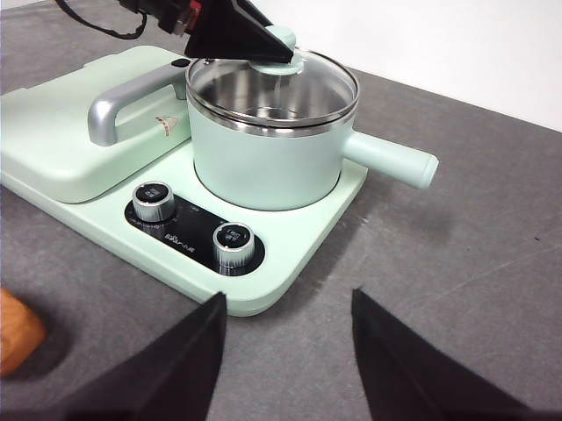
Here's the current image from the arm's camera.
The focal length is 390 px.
Q1. Relative to the camera, is point [405, 97] nearer than point [125, 281]?
A1. nope

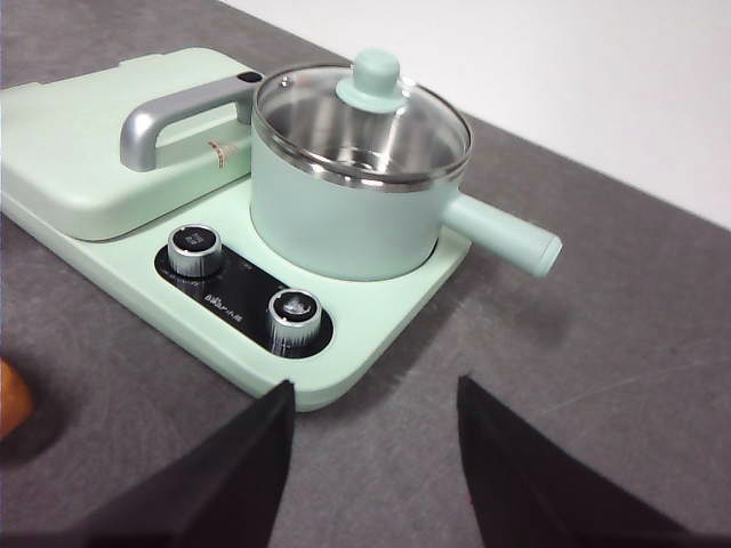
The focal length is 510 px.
Q2. Relative to the camera, is the mint-green steamer at [344, 218] nearer than point [508, 48]?
A2. yep

